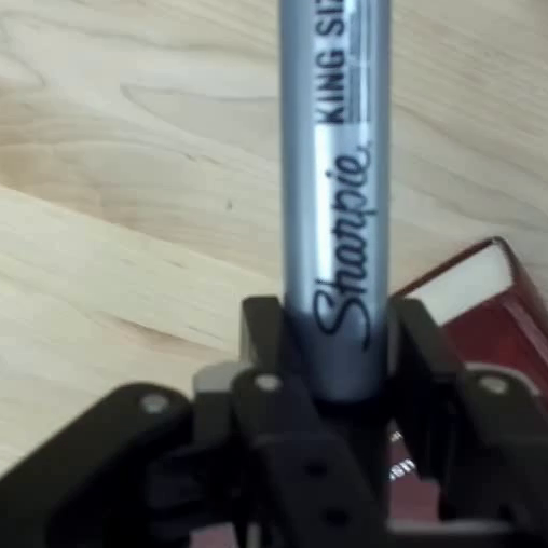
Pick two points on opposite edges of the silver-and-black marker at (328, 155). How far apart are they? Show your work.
Physical size ≈ 2.0 cm
Endpoints: (282, 155), (388, 155)
Apparent size = 388 − 282 = 106 px
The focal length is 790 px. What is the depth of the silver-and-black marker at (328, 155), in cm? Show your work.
Distance from the camera = focal length × physical size / apparent size = 790 × 2.0 / 106 = 14.9 cm
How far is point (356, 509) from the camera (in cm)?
9.1
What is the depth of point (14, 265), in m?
0.327
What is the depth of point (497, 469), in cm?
10.9
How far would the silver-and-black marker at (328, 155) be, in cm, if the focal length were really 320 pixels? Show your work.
Distance from the camera = focal length × physical size / apparent size = 320 × 2.0 / 106 = 6.0 cm
